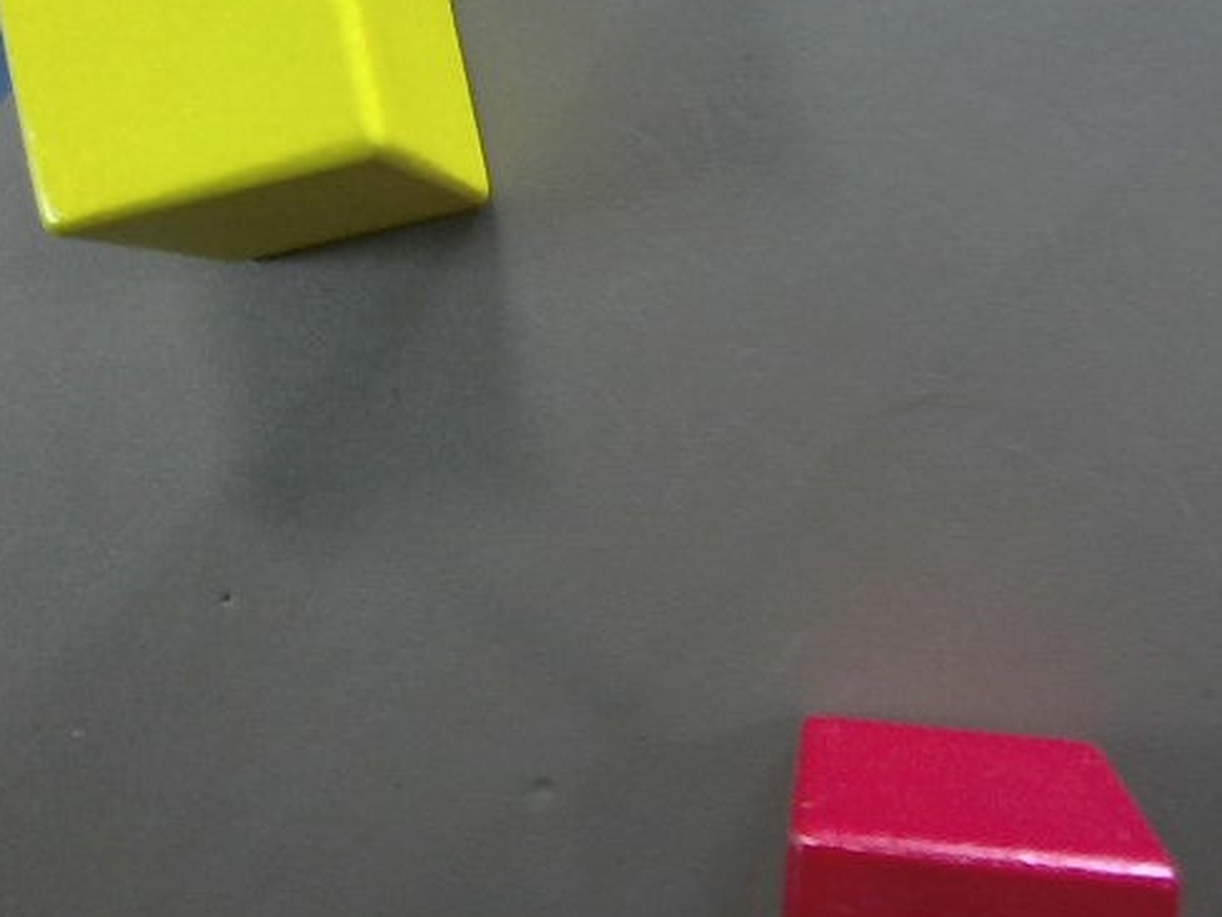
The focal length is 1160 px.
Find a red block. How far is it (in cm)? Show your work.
Location: (977, 848)
Edges: (787, 843), (1160, 843)
Size in pixels = 1160 - 787 = 373 px
True size ≈ 4.9 cm
Depth = focal length · true size / size in pixels = 1160 · 4.9 / 373 = 15.2 cm
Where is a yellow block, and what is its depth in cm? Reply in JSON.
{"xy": [234, 28], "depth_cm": 15.1}
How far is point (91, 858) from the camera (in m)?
0.206
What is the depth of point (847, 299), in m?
0.195
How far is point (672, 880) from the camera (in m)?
0.198
